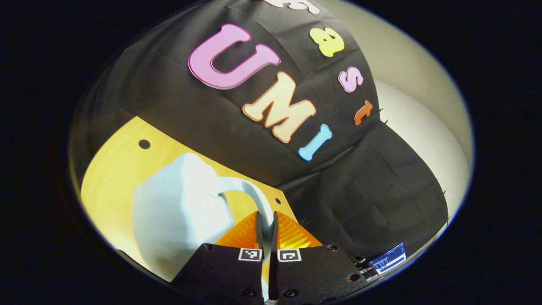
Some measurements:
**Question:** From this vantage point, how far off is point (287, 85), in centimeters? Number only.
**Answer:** 47.8

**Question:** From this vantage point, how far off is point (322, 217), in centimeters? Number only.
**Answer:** 89.7

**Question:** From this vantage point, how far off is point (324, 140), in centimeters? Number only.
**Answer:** 74.9

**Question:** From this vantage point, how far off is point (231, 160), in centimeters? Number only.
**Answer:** 68.5

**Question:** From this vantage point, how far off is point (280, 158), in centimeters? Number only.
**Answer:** 74.6

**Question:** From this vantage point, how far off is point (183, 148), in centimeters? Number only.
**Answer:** 56.6

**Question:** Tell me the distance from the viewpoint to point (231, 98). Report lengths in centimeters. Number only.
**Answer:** 46.7

